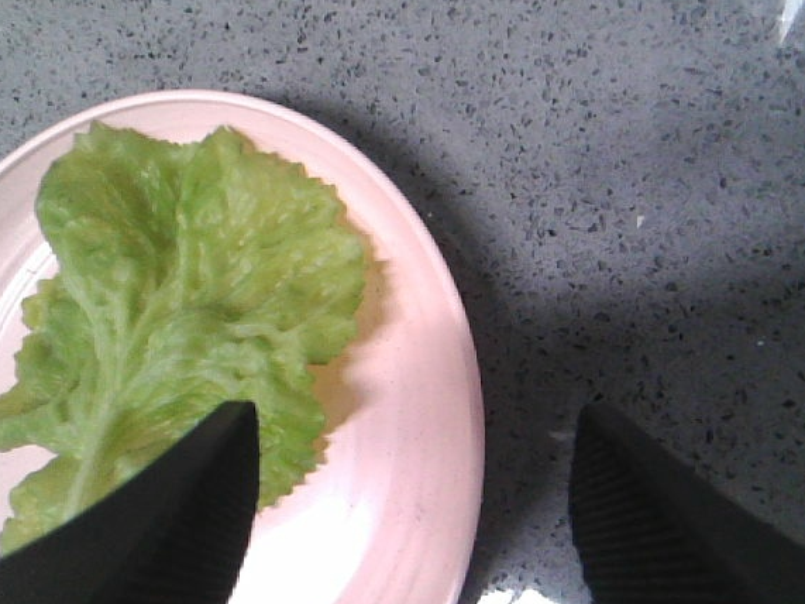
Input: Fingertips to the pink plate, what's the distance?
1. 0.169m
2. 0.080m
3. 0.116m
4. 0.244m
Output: 2. 0.080m
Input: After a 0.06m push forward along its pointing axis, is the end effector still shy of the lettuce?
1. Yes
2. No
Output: 1. Yes
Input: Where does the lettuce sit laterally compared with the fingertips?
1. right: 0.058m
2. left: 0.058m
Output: 2. left: 0.058m
